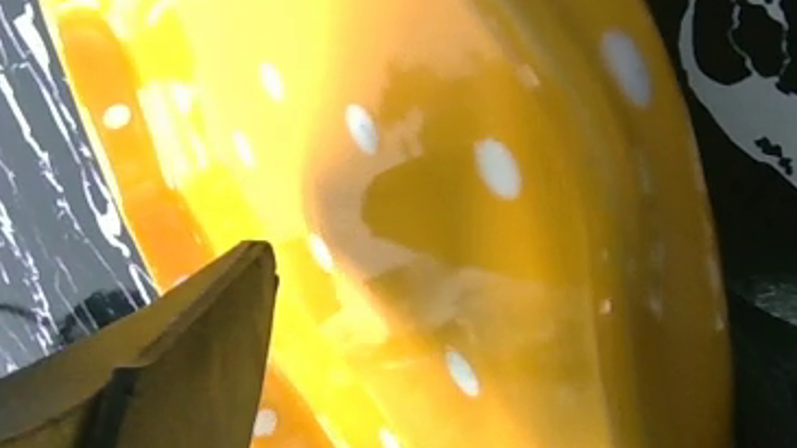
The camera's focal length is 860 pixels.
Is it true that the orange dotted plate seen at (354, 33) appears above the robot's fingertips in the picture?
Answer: Yes.
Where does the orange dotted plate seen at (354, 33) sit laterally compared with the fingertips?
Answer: 13 millimeters to the left.
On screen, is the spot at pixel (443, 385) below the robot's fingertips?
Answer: Yes.
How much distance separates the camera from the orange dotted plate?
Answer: ~122 millimeters.
